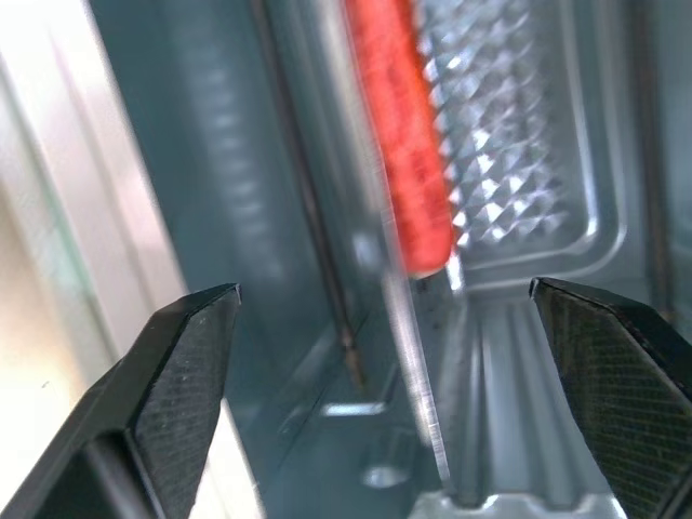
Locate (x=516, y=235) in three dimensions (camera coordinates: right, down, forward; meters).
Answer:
(0.112, -0.015, 0.270)

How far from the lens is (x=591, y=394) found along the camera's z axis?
0.251ft

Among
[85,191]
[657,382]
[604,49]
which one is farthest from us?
[604,49]

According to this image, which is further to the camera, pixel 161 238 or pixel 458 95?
pixel 458 95

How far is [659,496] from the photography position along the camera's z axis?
0.061 metres

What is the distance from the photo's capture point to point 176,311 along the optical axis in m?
0.076

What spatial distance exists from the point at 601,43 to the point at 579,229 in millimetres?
102

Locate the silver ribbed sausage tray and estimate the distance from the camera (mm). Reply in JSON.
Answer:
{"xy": [519, 150], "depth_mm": 256}

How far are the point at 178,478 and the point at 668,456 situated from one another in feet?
0.236

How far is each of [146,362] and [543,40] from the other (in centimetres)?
26.1

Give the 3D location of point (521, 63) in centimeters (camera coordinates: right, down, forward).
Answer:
(10.3, -11.1, 24.0)

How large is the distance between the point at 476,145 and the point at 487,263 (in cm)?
7.5

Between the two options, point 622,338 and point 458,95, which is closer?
point 622,338

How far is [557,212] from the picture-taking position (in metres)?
0.260

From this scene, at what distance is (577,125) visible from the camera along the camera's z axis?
9.56 inches

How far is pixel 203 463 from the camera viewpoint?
2.90 inches

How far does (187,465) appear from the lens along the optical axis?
6.8 cm

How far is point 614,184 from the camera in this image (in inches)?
9.46
